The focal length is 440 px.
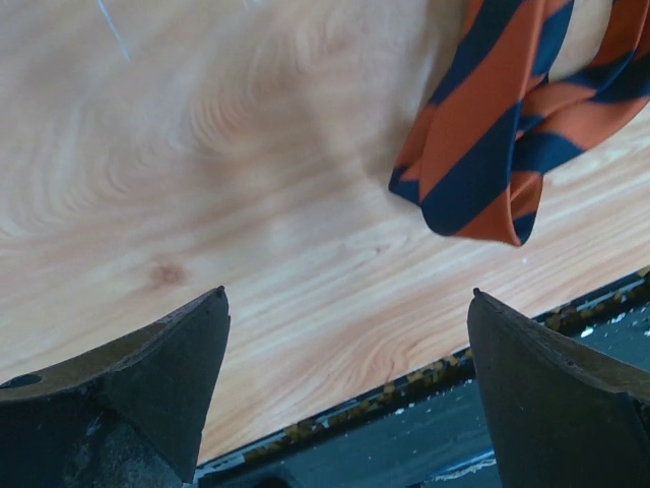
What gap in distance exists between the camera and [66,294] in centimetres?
21.1

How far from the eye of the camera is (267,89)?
18.0cm

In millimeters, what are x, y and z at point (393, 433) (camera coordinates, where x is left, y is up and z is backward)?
(-43, -117, -267)

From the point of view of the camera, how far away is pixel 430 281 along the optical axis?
8.80 inches

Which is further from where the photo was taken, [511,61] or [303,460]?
[303,460]

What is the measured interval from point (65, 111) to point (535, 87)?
0.615ft

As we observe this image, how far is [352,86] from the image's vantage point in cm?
18.2

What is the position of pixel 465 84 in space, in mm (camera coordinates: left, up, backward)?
(-48, 54, -148)

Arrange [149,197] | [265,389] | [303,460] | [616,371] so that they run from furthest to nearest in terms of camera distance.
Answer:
[303,460] > [265,389] > [149,197] > [616,371]

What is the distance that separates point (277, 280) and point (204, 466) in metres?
0.138

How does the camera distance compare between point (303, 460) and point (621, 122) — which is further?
point (303, 460)

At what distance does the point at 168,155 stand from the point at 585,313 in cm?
23.6

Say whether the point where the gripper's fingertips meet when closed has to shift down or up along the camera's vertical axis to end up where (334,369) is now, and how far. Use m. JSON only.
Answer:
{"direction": "down", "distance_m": 0.051}

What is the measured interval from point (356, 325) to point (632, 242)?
154 mm

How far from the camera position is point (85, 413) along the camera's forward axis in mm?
70

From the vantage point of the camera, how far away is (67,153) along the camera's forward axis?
0.606 ft

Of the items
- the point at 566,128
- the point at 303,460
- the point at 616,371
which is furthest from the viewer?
the point at 303,460

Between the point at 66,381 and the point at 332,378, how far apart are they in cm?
18.4

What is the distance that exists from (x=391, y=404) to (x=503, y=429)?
0.156 metres

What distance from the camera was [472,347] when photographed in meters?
0.140

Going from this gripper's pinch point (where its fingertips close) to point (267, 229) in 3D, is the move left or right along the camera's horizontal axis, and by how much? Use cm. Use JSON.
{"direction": "left", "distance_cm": 3.4}

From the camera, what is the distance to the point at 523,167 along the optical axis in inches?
6.25

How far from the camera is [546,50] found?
0.534ft

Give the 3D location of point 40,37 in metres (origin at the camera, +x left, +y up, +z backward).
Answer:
(0.104, 0.076, -0.167)

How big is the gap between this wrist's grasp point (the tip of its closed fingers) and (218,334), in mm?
43

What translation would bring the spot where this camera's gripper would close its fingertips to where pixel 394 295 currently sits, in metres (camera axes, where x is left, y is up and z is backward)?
(-0.028, -0.008, -0.076)

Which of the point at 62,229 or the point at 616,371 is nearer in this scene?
the point at 616,371
